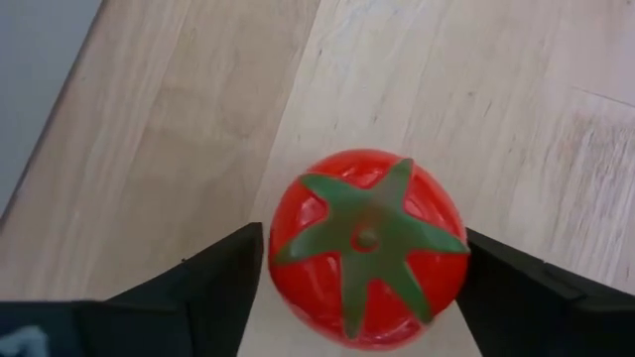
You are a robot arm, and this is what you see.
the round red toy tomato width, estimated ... 5 cm
